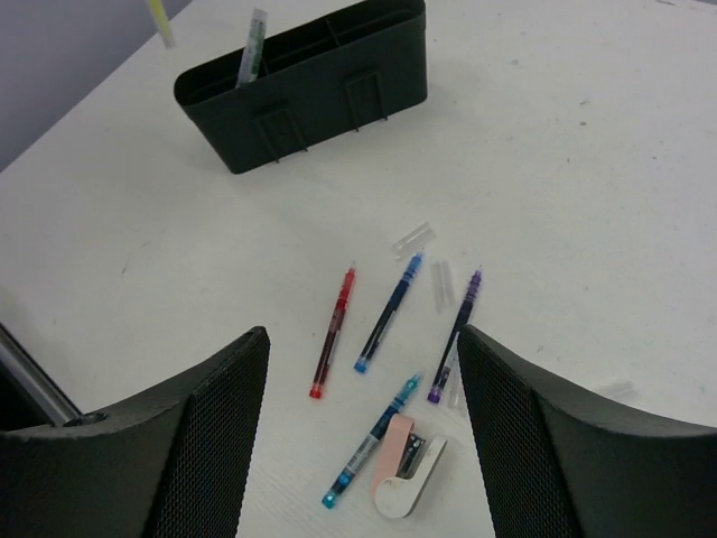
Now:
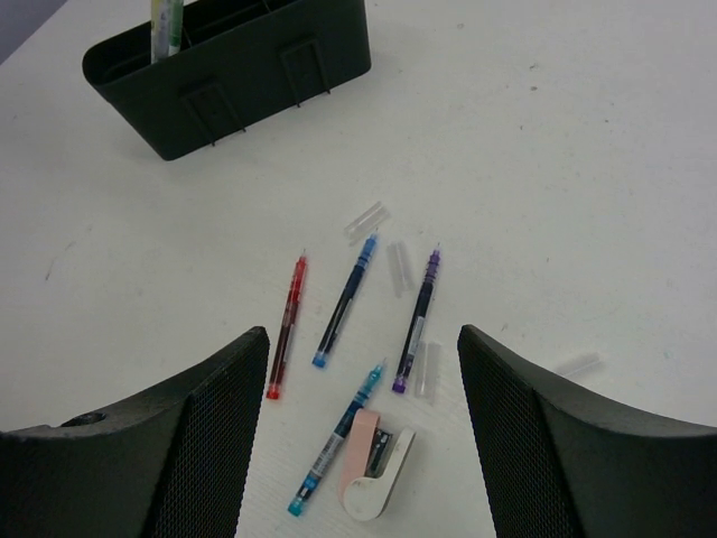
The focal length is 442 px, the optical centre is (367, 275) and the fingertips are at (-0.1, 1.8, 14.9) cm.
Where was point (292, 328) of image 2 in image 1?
[338, 333]
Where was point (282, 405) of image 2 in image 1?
[323, 404]
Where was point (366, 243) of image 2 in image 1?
[412, 260]
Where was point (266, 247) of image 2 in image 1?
[318, 257]
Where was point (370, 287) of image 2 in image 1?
[413, 301]
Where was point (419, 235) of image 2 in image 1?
[463, 256]
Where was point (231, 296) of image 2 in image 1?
[284, 300]
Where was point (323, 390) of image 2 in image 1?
[362, 394]
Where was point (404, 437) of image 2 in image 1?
[436, 444]
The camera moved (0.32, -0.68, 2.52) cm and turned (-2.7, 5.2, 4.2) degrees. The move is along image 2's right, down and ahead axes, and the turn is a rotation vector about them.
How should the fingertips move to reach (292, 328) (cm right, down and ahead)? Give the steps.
In image 1: (338, 333)
Lens distortion: small
Without the rotation = (338, 333) rotated by (2.7, -5.2, -4.2) degrees = (301, 316)
Parallax in y = 316 - 328 = -12 px
Pixels from centre = 316 - 275 = 41 px
Depth = (focal length · move down - pixels from centre · move ahead) / parallax = (442 · (-0.68) - 41 · 2.52) / (-12) = (-300.56 - 103.32) / (-12) = -403.88 / (-12) = 33.7 cm
Right of the camera = (x - centre x) · depth / focal length = (292 - 367) · 33.7 / 442 = -5.7 cm
Down from the camera = (y - centre y) · depth / focal length = (328 - 275) · 33.7 / 442 = 4.0 cm
Offset = (right, down, depth) - fingertips = (-5.7, 4.0, 33.7) - (-0.1, 1.8, 14.9) = (-5.6, 2.2, 18.8) cm
If I closed now, would that point be between the fingertips? no
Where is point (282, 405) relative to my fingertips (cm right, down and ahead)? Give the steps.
In image 1: (323, 404)
Lens distortion: small
Without the rotation = (323, 404) rotated by (2.7, -5.2, -4.2) degrees = (292, 387)
Parallax in y = 387 - 405 = -18 px
Pixels from centre = 387 - 275 = 112 px
Depth = (focal length · move down - pixels from centre · move ahead) / parallax = (442 · (-0.68) - 112 · 2.52) / (-18) = (-300.56 - 282.24) / (-18) = -582.8 / (-18) = 32.4 cm
Right of the camera = (x - centre x) · depth / focal length = (282 - 367) · 32.4 / 442 = -6.2 cm
Down from the camera = (y - centre y) · depth / focal length = (405 - 275) · 32.4 / 442 = 9.5 cm
Offset = (right, down, depth) - fingertips = (-6.2, 9.5, 32.4) - (-0.1, 1.8, 14.9) = (-6.1, 7.7, 17.5) cm
If I closed now, would that point be between the fingertips? no
